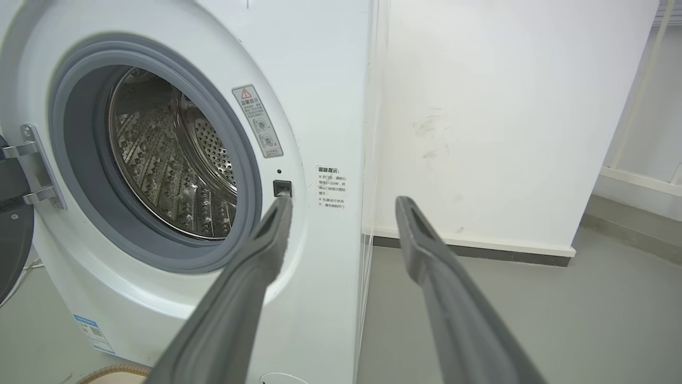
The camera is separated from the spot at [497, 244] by 36.0 in.
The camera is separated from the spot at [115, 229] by 16.9 in.
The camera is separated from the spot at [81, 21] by 11.6 in.
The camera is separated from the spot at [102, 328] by 21.0 in.
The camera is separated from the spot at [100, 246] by 17.8 in.
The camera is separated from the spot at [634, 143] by 43.1 in.
